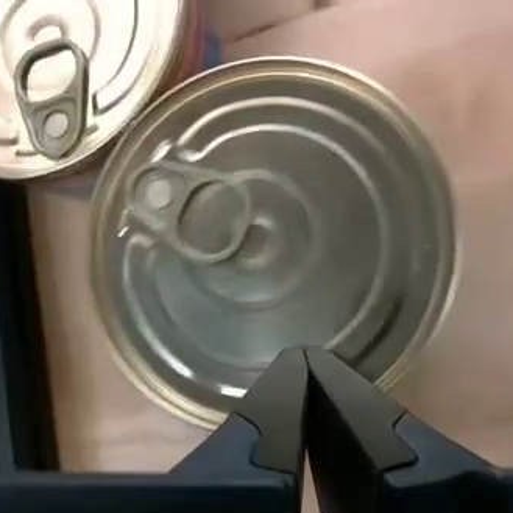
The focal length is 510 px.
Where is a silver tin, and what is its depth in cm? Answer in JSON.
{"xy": [275, 234], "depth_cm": 13.2}
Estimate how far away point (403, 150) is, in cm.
12.3
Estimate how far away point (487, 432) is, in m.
0.138
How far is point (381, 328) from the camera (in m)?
0.123
